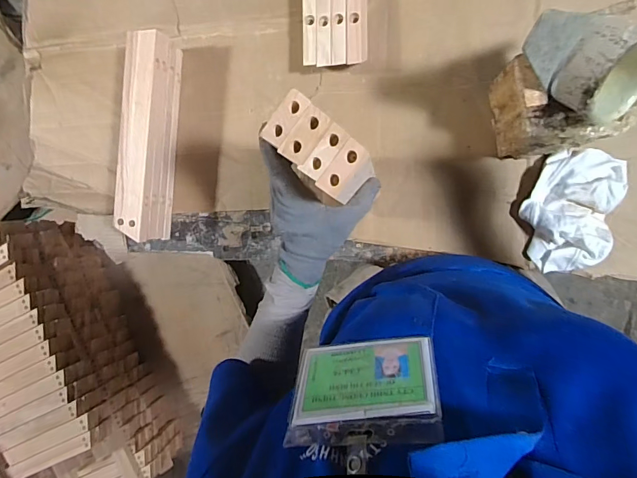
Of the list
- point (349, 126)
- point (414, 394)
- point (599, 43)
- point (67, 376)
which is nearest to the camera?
point (414, 394)

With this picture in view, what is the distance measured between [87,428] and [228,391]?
967mm

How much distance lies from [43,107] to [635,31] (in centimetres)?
78.5

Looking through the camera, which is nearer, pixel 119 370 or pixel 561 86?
pixel 561 86

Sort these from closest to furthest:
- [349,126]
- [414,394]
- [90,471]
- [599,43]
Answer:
[414,394] < [599,43] < [349,126] < [90,471]

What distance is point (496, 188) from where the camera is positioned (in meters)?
0.57

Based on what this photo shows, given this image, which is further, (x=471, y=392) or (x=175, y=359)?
(x=175, y=359)

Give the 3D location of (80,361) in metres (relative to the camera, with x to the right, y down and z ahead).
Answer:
(-0.653, 0.337, 1.106)

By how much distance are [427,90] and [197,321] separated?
3.456 feet

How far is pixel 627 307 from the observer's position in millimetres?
1228

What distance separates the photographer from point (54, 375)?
1.05 meters

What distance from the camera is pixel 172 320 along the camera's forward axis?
4.424 ft

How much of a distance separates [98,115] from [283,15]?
333 mm

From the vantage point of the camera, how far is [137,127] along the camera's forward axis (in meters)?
0.56

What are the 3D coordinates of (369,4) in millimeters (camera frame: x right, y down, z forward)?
(73, -336, 581)

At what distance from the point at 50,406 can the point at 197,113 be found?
36.75 inches

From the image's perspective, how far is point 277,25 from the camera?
1.974 ft

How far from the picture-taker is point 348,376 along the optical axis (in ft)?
0.95

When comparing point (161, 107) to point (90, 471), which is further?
point (90, 471)

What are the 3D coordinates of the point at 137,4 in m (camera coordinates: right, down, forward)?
(-0.283, -0.367, 0.632)

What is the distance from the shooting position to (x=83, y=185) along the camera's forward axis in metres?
0.65

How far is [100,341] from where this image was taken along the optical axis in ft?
3.94

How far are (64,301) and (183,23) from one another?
92.0cm
